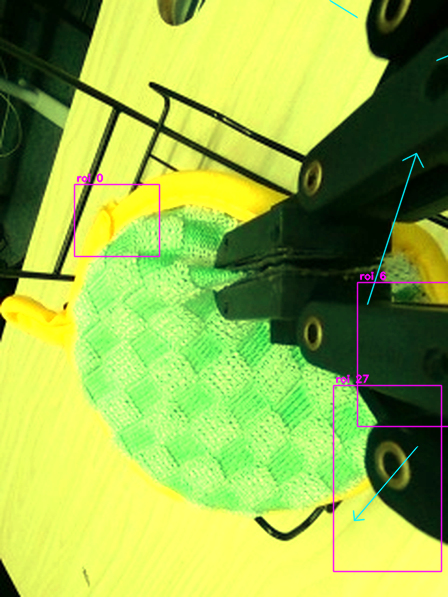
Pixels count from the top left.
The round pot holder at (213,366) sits eleven centimetres from the camera.
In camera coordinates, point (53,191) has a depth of thirty-six centimetres.
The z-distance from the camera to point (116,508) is thirty-one centimetres.
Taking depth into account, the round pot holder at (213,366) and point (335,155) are seven centimetres apart.
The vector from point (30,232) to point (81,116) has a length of one hundred thirty-seven centimetres.
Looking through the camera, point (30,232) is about one hundred fifty-six centimetres away.
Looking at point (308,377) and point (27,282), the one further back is point (27,282).
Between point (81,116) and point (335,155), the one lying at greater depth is point (81,116).
